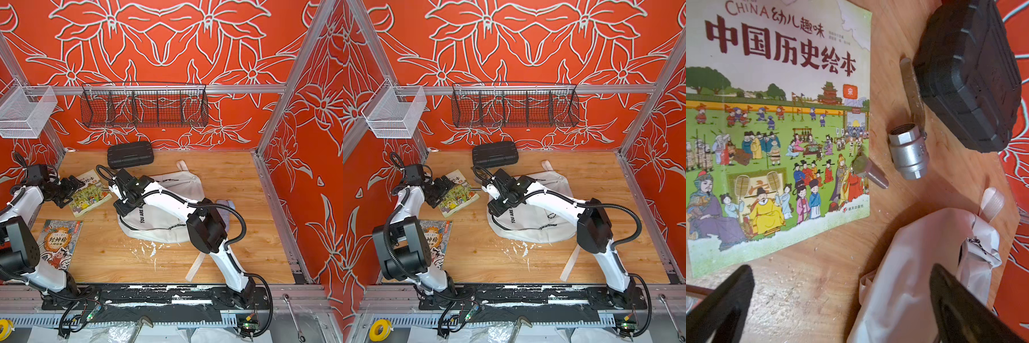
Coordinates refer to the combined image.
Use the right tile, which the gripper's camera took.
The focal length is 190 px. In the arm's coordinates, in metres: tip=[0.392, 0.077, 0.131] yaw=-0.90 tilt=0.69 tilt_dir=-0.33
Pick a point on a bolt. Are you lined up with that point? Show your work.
Bolt: at (872, 172)
Going straight down, the gripper lands at: (772, 211)
Gap right in the image ~ 0.123 m
Gap up in the image ~ 0.025 m
Image right, in the arm's axes = (cos(yaw), sin(yaw)) = (cos(-0.90), sin(-0.90)) = (0.622, -0.783)
Image up, in the arm's axes = (-sin(yaw), cos(yaw)) = (0.783, 0.622)
Move = gap right * image right + gap up * image up = 0.123 * (0.622, -0.783) + 0.025 * (0.783, 0.622) = (0.096, -0.081) m
Goal = tip + move = (0.392, 0.077) + (0.096, -0.081) = (0.488, -0.004) m
Length of the move = sqrt(0.096**2 + (-0.081)**2) = 0.126 m
Lined up (within 0.02 m)? 0.126 >= 0.02, so no
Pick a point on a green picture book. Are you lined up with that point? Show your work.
Green picture book: at (769, 133)
Going straight down, the gripper lands at: (772, 211)
Gap right in the image ~ -0.001 m
Gap up in the image ~ 0.068 m
Image right, in the arm's axes = (cos(yaw), sin(yaw)) = (cos(-0.90), sin(-0.90)) = (0.622, -0.783)
Image up, in the arm's axes = (-sin(yaw), cos(yaw)) = (0.783, 0.622)
Move = gap right * image right + gap up * image up = -0.001 * (0.622, -0.783) + 0.068 * (0.783, 0.622) = (0.053, 0.043) m
Goal = tip + move = (0.392, 0.077) + (0.053, 0.043) = (0.445, 0.120) m
Length of the move = sqrt(0.053**2 + 0.043**2) = 0.068 m
Lined up (within 0.02 m)? 0.068 >= 0.02, so no
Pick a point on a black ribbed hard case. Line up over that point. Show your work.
Black ribbed hard case: at (967, 74)
Going straight down, the gripper lands at: (772, 211)
Gap right in the image ~ 0.224 m
Gap up in the image ~ 0.138 m
Image right, in the arm's axes = (cos(yaw), sin(yaw)) = (cos(-0.90), sin(-0.90)) = (0.622, -0.783)
Image up, in the arm's axes = (-sin(yaw), cos(yaw)) = (0.783, 0.622)
Move = gap right * image right + gap up * image up = 0.224 * (0.622, -0.783) + 0.138 * (0.783, 0.622) = (0.247, -0.090) m
Goal = tip + move = (0.392, 0.077) + (0.247, -0.090) = (0.639, -0.013) m
Length of the move = sqrt(0.247**2 + (-0.090)**2) = 0.263 m
Already lined up (within 0.02 m)? 0.263 >= 0.02, so no
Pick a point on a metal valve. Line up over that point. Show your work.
Metal valve: at (908, 151)
Going straight down, the gripper lands at: (772, 211)
Gap right in the image ~ 0.160 m
Gap up in the image ~ 0.048 m
Image right, in the arm's axes = (cos(yaw), sin(yaw)) = (cos(-0.90), sin(-0.90)) = (0.622, -0.783)
Image up, in the arm's axes = (-sin(yaw), cos(yaw)) = (0.783, 0.622)
Move = gap right * image right + gap up * image up = 0.160 * (0.622, -0.783) + 0.048 * (0.783, 0.622) = (0.137, -0.095) m
Goal = tip + move = (0.392, 0.077) + (0.137, -0.095) = (0.529, -0.018) m
Length of the move = sqrt(0.137**2 + (-0.095)**2) = 0.167 m
Already lined up (within 0.02 m)? 0.167 >= 0.02, so no
